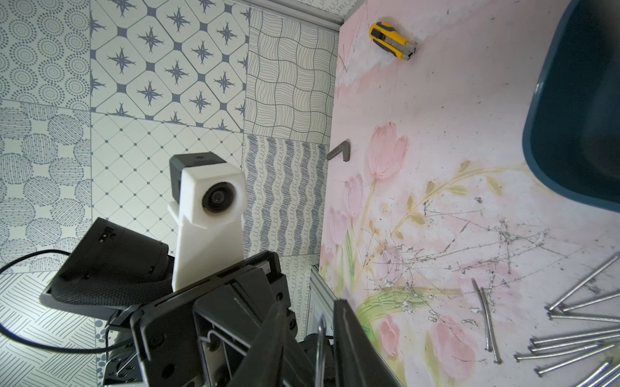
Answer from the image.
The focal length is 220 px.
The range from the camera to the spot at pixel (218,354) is 5.1 in.
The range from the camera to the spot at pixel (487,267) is 10.3 in.
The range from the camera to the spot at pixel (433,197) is 13.1 in.
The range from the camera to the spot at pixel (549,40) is 8.5 in.
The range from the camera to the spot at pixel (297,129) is 26.5 in.
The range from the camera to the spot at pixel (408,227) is 14.8 in.
